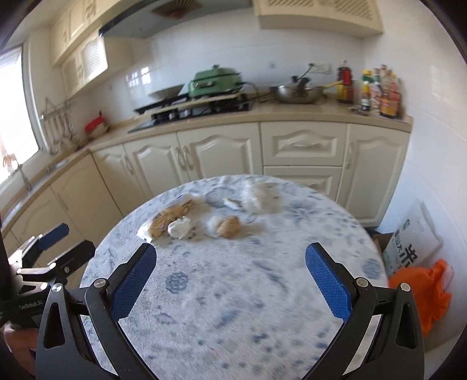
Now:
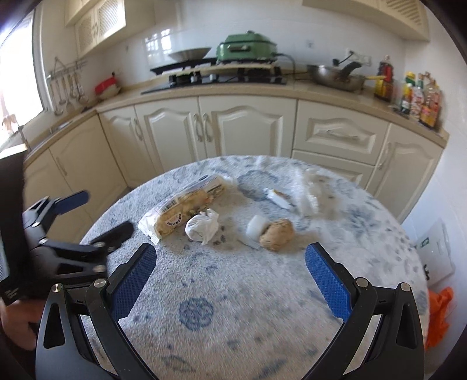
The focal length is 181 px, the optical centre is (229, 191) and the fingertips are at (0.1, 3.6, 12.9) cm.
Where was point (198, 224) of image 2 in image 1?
[175, 225]
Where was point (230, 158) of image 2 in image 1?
[201, 181]
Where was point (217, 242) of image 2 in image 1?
[190, 237]
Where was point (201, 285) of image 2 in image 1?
[180, 264]
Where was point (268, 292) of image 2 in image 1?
[224, 264]
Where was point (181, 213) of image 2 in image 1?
[166, 221]
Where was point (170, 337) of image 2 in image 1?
[160, 300]
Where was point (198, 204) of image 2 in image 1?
[177, 214]
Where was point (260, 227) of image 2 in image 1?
[216, 223]
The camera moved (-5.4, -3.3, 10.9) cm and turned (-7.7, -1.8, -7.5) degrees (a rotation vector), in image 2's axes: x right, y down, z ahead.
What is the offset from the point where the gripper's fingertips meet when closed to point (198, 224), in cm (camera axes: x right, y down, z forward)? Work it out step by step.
In image 1: (175, 225)
Lens distortion: small
Corrected for the turn = (175, 225) rotated by (7.7, 1.8, 7.5) degrees = (179, 193)
Shift in y = 193 − 224 = -31 px
Pixels from centre = 193 − 191 = 2 px
Depth = (focal length × move down − pixels from centre × move ahead) ÷ shift = (181 × (-3.3) − 2 × 10.9) ÷ (-31) = (-597.3 − 21.8) ÷ (-31) = -619.1 ÷ (-31) = 20.0 cm
Right of the camera = (x − centre x) × depth ÷ focal length = (198 − 229) × 20.0 ÷ 181 = -3.4 cm
Down from the camera = (y − centre y) × depth ÷ focal length = (224 − 191) × 20.0 ÷ 181 = 3.6 cm
Offset = (right, down, depth) − fingertips = (-3.4, 3.6, 20.0) − (0.1, 3.6, 12.9) = (-3.5, 0.0, 7.1) cm
If I closed now, would that point be between the fingertips? no
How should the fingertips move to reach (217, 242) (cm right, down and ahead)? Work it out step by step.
In image 1: (190, 237)
Lens distortion: small
Corrected for the turn = (190, 237) rotated by (7.7, 1.8, 7.5) degrees = (193, 207)
Shift in y = 207 − 242 = -35 px
Pixels from centre = 207 − 191 = 16 px
Depth = (focal length × move down − pixels from centre × move ahead) ÷ shift = (181 × (-3.3) − 16 × 10.9) ÷ (-35) = (-597.3 − 174.4) ÷ (-35) = -771.7 ÷ (-35) = 22.0 cm
Right of the camera ≈ -1.5 cm
Down from the camera ≈ 6.4 cm
Offset = (right, down, depth) − fingertips = (-1.5, 6.4, 22.0) − (0.1, 3.6, 12.9) = (-1.6, 2.8, 9.1) cm
If I closed now, would that point be between the fingertips? no
